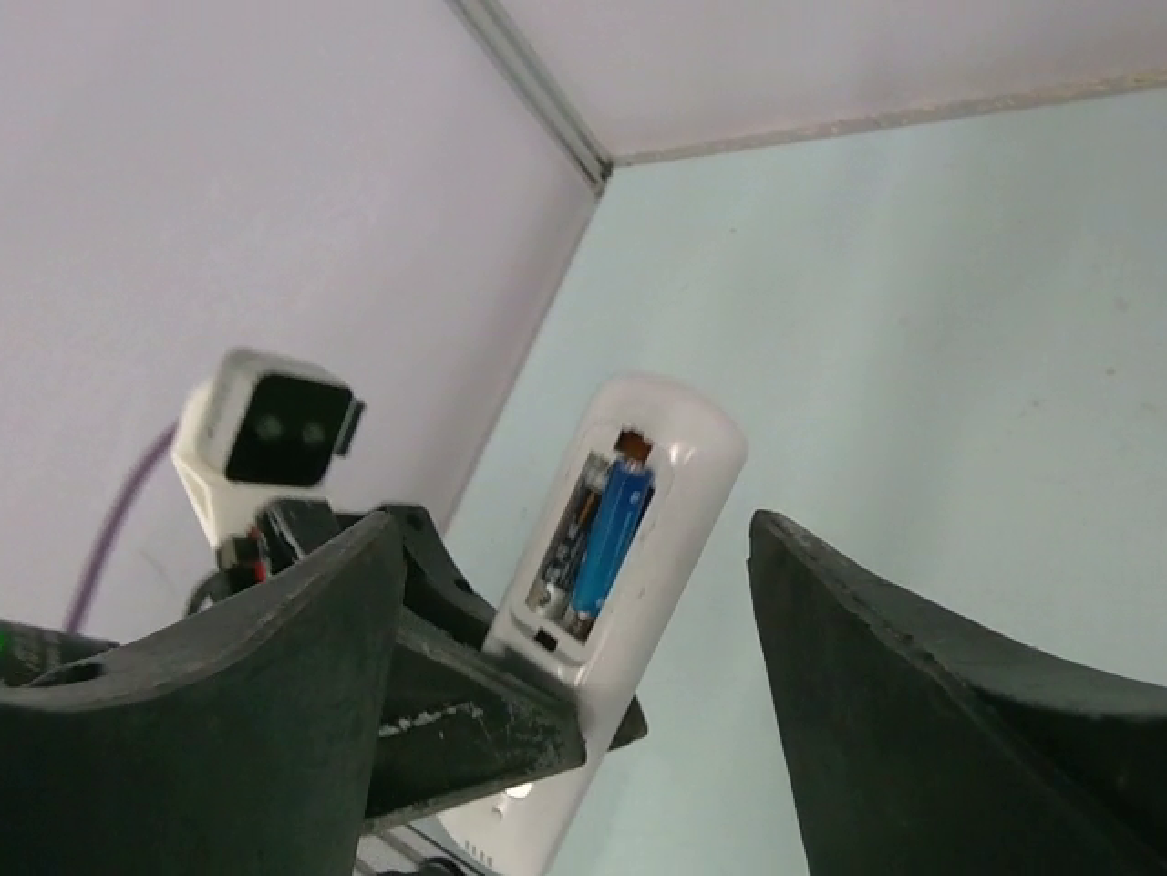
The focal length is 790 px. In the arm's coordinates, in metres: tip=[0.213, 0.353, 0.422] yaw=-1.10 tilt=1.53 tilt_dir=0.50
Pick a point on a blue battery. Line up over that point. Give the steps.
Blue battery: pixel (622, 502)
Spot straight below the gripper: (1014, 838)
Gap right in the image ≈ -0.010 m
Gap up in the image ≈ 0.027 m
Image right, in the arm's axes = (cos(yaw), sin(yaw)) = (cos(-1.10), sin(-1.10)) = (0.454, -0.891)
Image up, in the arm's axes = (-sin(yaw), cos(yaw)) = (0.891, 0.454)
Move = gap right * image right + gap up * image up = -0.010 * (0.454, -0.891) + 0.027 * (0.891, 0.454) = (0.020, 0.021) m
New position = tip + move = (0.213, 0.353) + (0.020, 0.021) = (0.233, 0.374) m
Length of the move = sqrt(0.020^2 + 0.021^2) = 0.029 m
Already lined up (within 0.02 m)? 0.029 >= 0.02, so no
